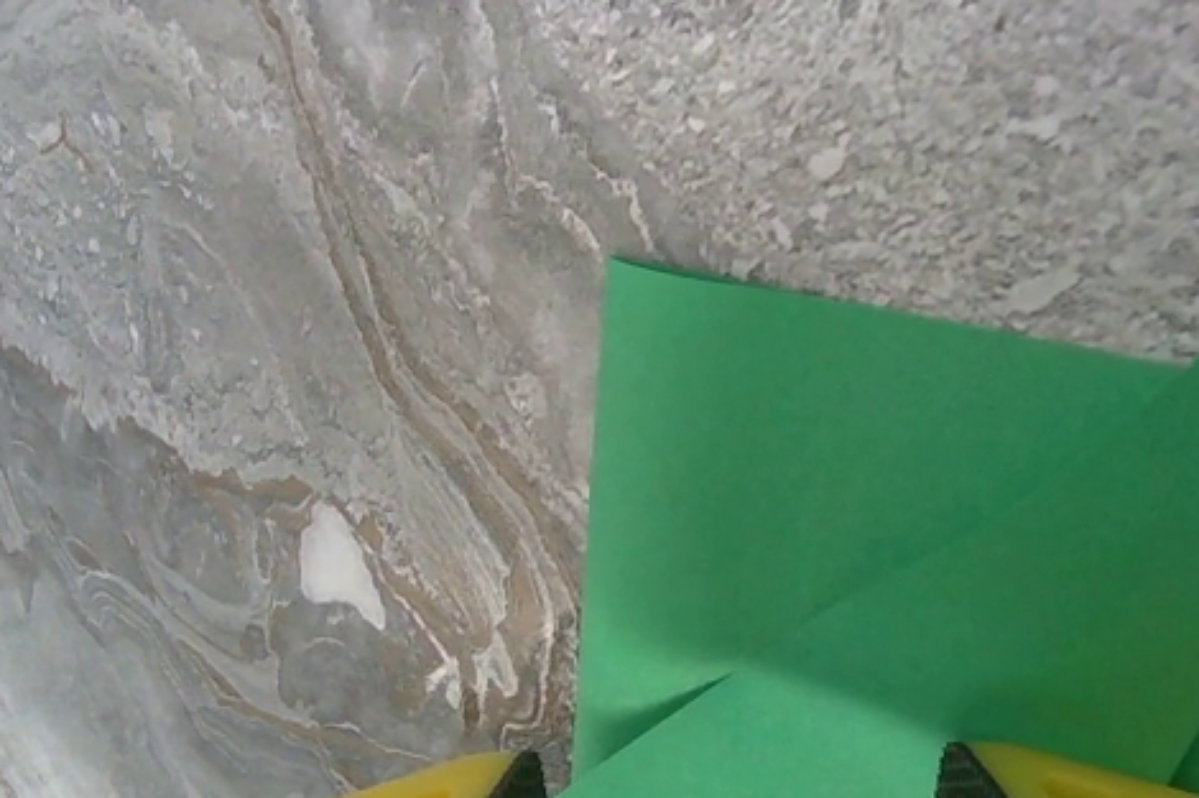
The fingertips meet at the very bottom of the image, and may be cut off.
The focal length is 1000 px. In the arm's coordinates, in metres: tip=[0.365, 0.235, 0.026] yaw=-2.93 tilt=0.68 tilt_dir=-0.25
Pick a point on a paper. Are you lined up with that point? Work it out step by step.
Paper: at (937, 544)
Going straight down, the gripper lands at: (801, 753)
Offset right in the picture ≈ 0.014 m
Offset up in the picture ≈ 0.025 m
Picture right, in the arm's axes = (cos(yaw), sin(yaw)) = (cos(-2.93), sin(-2.93)) = (-0.978, -0.210)
Picture up, in the arm's axes = (-sin(yaw), cos(yaw)) = (0.210, -0.978)
Move = offset right · picture right + offset up · picture up = 0.014 · (-0.978, -0.210) + 0.025 · (0.210, -0.978) = (-0.008, -0.027) m
Target = tip + move = (0.365, 0.235) + (-0.008, -0.027) = (0.357, 0.208) m
Distance to move = √((-0.008)² + (-0.027)²) = 0.028 m
Lined up (within 0.02 m)? 0.028 ≥ 0.02, so no
